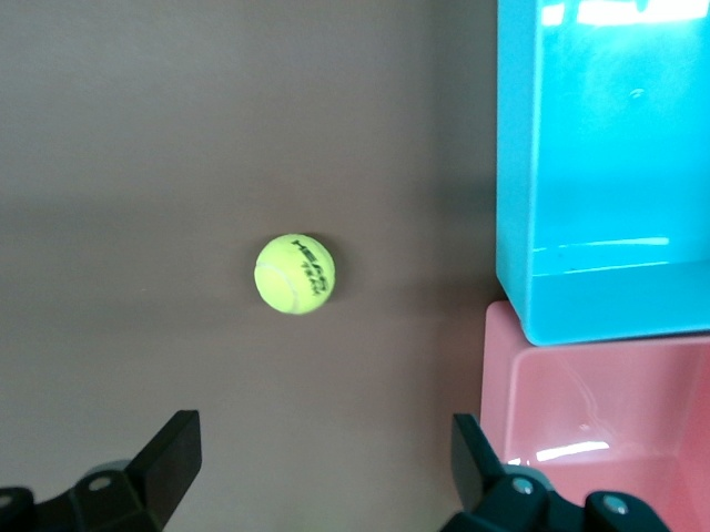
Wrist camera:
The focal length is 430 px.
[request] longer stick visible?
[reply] No
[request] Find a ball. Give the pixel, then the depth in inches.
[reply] <295, 274>, 12.9 inches
